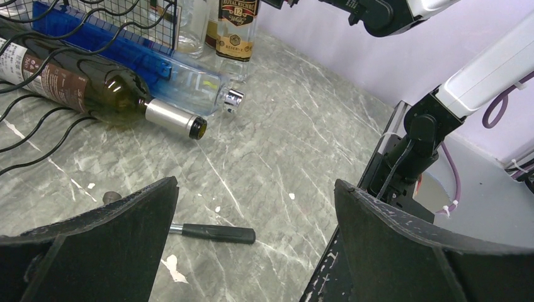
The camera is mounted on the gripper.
### Which way would a fan aimed from the brown label at (240,14) at the wine bottle at (82,81) push the air, left or right as seen by the camera?
Left.

### In pixel coordinates where y counts downward from the top row, which of the brown label at (240,14) or the wine bottle at (82,81) has the smaller y value?
The brown label.

### If a rail moved the gripper sideways until it reached the wine bottle at (82,81), would it carry the gripper left or right in the camera image?
Left.

### Which of the brown label at (240,14) or the wine bottle at (82,81) has the larger y coordinate if y increases downward in the image?
The wine bottle.

